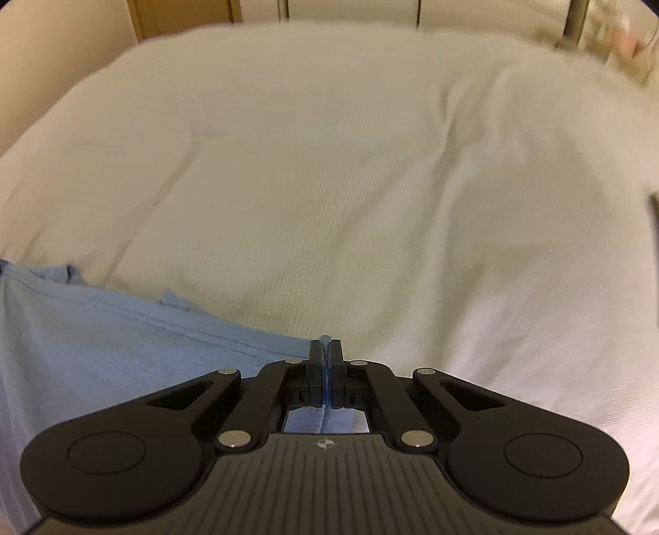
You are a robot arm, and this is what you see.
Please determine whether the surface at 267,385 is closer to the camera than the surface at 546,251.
yes
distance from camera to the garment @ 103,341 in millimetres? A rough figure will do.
I'd estimate 185 millimeters.
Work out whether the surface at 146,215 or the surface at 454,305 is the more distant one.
It's the surface at 146,215.
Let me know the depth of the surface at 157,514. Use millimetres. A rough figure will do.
Roughly 32 millimeters from the viewpoint.
